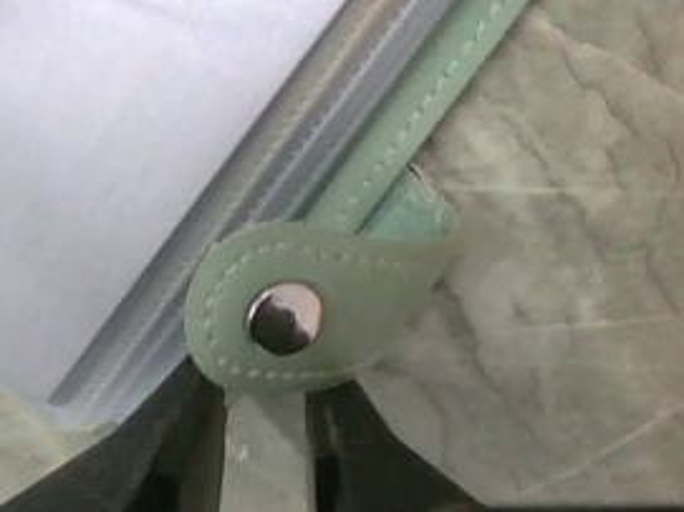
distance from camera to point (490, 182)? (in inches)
around 5.6 inches
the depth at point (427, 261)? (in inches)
around 4.8 inches
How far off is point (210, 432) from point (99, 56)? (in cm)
around 5.3 centimetres
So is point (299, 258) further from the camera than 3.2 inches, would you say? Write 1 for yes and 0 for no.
1
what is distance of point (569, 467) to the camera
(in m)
around 0.160 metres
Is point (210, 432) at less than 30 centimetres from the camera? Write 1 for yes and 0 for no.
1
